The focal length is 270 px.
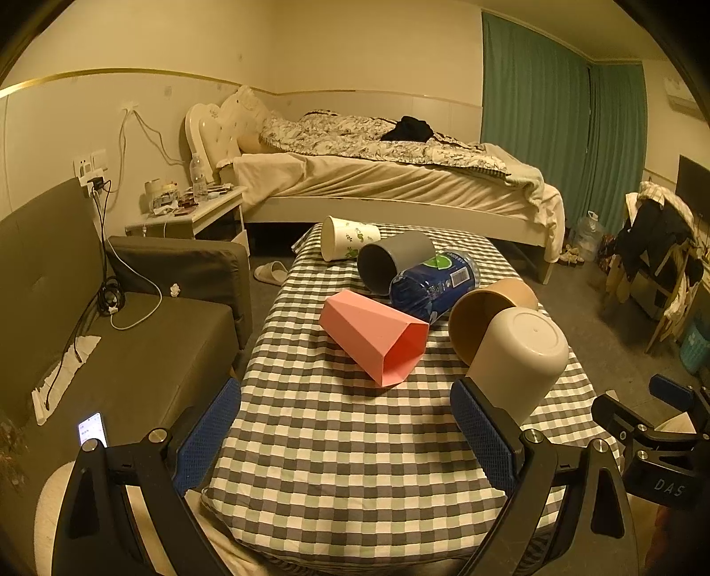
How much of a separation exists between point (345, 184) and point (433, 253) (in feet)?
3.345

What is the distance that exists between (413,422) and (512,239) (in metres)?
1.432

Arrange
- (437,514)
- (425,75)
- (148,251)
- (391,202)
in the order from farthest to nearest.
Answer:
(425,75) → (391,202) → (148,251) → (437,514)

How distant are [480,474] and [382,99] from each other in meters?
2.862

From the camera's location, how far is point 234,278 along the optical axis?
2.230 ft

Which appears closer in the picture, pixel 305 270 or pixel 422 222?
pixel 305 270

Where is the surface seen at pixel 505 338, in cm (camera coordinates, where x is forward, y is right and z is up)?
(15.5, 10.5, -2.3)

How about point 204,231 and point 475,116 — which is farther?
point 475,116

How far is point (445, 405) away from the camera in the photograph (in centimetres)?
22.4

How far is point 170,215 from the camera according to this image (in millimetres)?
845

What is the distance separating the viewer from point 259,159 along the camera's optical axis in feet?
4.047

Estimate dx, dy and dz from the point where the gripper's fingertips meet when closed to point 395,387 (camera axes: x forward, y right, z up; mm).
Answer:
(113, 47, -44)

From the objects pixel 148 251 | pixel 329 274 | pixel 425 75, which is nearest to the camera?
pixel 329 274

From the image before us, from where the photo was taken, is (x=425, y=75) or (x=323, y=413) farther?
(x=425, y=75)

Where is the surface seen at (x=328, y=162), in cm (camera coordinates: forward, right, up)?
(121.3, -7.9, 69.0)

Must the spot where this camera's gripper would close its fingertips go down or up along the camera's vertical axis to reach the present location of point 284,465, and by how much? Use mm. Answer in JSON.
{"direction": "down", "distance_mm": 88}

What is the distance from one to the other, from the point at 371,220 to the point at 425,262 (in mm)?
1067

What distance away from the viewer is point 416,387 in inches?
9.56

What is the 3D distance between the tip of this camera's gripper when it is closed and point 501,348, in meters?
0.106

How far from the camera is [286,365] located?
0.262 m

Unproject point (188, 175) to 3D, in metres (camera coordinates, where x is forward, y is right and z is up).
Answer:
(1.214, -0.862, 0.708)

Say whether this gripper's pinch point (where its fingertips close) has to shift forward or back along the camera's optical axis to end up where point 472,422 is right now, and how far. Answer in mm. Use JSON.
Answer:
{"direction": "back", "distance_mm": 43}

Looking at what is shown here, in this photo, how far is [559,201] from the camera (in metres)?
1.104

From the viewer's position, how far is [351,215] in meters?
1.305

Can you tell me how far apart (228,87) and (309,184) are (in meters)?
1.100

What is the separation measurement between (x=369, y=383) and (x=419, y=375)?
0.165 ft

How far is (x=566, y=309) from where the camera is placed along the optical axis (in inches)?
47.03
